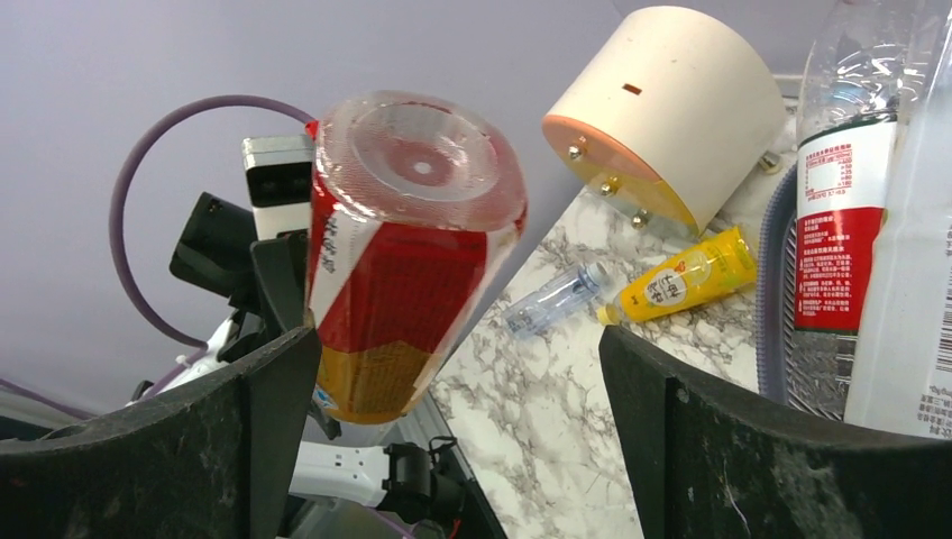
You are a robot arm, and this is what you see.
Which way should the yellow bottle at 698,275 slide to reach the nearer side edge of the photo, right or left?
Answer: Right
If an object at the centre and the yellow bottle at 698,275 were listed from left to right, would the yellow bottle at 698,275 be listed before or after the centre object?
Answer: After
